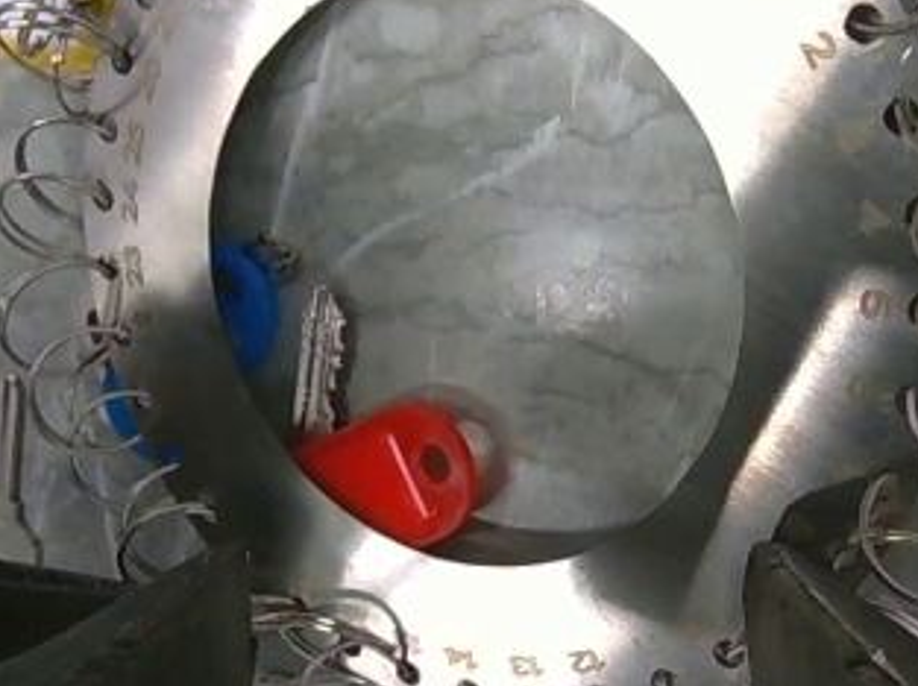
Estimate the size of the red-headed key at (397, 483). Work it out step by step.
Physical span ≈ 2.2 cm
Edges: (368, 418), (424, 544)
Apparent span = √((424 - 368)² + (544 - 418)²) = 138 px
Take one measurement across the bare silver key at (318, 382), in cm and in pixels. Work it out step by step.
Physical span ≈ 2.5 cm
Edges: (313, 436), (328, 287)
Apparent span = √((328 - 313)² + (436 - 287)²) = 150 px
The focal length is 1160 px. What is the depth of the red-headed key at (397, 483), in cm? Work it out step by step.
Depth = focal length × physical span / apparent span = 1160 × 2.2 / 138 = 18.5 cm
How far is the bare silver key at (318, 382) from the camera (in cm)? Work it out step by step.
Depth = focal length × physical span / apparent span = 1160 × 2.5 / 150 = 19.3 cm
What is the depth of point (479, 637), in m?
0.18
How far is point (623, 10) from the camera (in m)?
0.14
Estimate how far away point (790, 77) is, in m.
0.14
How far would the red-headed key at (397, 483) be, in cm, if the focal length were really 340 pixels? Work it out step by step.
Depth = focal length × physical span / apparent span = 340 × 2.2 / 138 = 5.4 cm
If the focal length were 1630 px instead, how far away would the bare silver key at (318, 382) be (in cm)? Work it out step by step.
Depth = focal length × physical span / apparent span = 1630 × 2.5 / 150 = 27.2 cm
